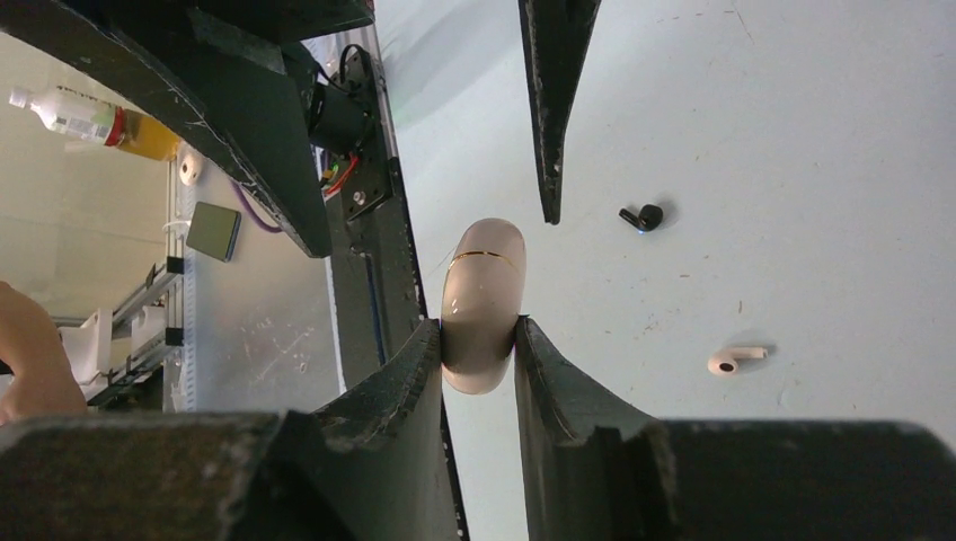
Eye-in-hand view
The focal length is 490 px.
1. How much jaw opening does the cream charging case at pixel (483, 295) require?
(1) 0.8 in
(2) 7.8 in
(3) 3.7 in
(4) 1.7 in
1
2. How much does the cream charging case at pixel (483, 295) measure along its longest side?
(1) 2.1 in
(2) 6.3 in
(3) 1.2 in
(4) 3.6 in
1
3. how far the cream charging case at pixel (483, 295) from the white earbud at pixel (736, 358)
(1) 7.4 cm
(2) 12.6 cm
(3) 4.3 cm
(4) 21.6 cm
4
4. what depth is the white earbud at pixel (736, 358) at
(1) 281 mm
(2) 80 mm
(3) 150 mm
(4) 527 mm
1
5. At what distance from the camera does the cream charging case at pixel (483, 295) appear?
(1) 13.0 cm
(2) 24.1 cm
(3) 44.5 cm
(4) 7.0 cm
1
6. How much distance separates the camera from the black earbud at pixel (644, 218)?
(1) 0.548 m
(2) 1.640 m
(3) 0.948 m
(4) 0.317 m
4
